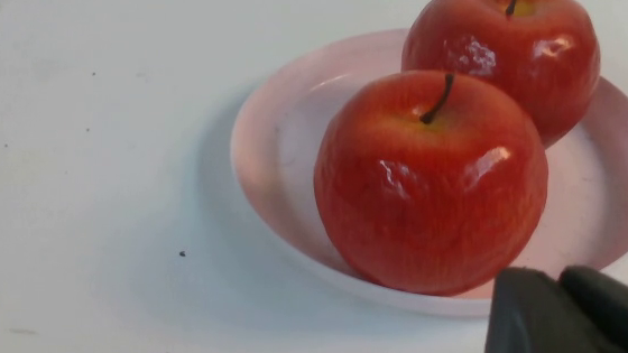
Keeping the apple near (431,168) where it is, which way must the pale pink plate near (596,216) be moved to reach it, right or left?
Left.
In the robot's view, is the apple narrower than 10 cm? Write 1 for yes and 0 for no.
1
